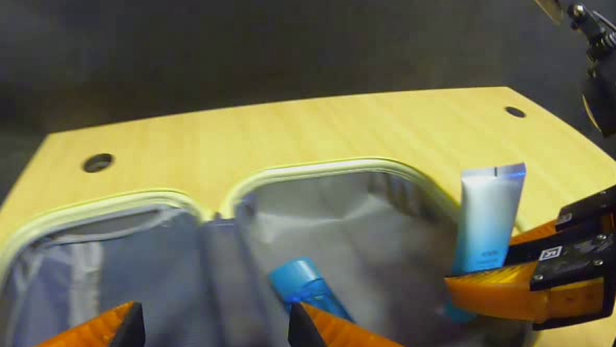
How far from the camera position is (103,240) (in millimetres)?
253

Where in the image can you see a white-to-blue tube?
(486, 218)

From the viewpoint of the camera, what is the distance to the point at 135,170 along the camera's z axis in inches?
16.94

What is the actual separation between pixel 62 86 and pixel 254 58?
1.164ft

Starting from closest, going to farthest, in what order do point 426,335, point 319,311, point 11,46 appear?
point 319,311, point 426,335, point 11,46

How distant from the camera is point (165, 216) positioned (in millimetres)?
277

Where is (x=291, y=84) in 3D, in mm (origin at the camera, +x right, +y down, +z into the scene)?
(-24, -182, 590)

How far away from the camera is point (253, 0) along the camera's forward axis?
45.1 centimetres

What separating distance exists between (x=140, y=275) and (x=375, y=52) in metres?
0.546

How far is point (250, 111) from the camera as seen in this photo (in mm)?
584

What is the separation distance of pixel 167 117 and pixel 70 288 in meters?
0.432

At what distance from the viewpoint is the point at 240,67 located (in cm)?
53.9

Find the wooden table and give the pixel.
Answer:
(280, 136)

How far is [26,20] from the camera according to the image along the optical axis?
1.135 feet

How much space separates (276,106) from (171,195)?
367mm

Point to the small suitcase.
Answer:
(175, 199)

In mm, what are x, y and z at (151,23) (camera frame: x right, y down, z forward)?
(-231, -270, 434)

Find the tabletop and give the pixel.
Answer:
(97, 161)

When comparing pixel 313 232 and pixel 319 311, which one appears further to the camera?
pixel 313 232

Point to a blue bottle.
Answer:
[309, 287]

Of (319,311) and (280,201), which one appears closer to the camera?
(319,311)

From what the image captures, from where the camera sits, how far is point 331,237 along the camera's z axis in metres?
0.279
